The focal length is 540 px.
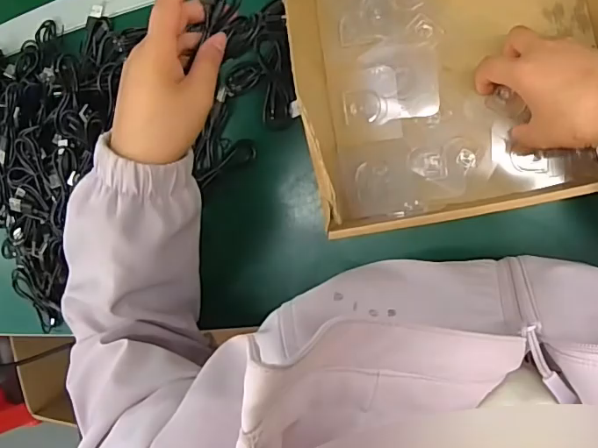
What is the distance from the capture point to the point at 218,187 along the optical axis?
0.454m

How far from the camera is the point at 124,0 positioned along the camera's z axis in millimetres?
471

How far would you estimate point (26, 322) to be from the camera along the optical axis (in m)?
0.524

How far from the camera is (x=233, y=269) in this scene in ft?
1.529

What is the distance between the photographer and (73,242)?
13.75 inches

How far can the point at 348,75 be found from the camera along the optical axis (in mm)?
407

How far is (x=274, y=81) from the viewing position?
16.74 inches

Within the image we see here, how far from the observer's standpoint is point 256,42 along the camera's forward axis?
1.389 feet

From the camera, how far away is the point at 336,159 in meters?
0.421

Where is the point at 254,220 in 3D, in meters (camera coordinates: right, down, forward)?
(-0.038, -0.002, 0.455)
